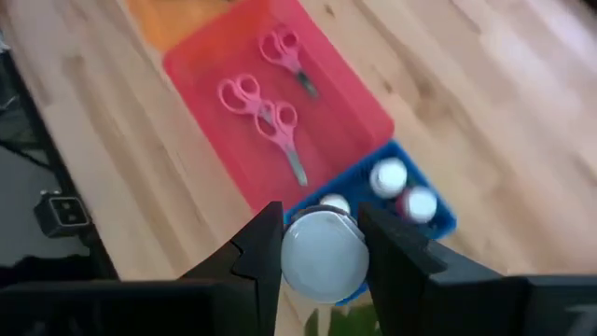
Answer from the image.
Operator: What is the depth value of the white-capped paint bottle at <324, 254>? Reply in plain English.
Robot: The distance from the camera to the white-capped paint bottle at <324, 254> is 9.5 cm.
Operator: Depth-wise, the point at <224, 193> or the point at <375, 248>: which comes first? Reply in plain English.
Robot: Between the point at <224, 193> and the point at <375, 248>, the lens is nearest to the point at <375, 248>.
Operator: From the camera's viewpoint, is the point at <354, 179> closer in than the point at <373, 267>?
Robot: No
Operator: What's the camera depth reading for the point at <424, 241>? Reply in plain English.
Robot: From where the picture was taken, the point at <424, 241> is about 7.5 cm away.
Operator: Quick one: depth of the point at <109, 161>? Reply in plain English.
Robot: In this image, the depth of the point at <109, 161> is roughly 43.6 cm.
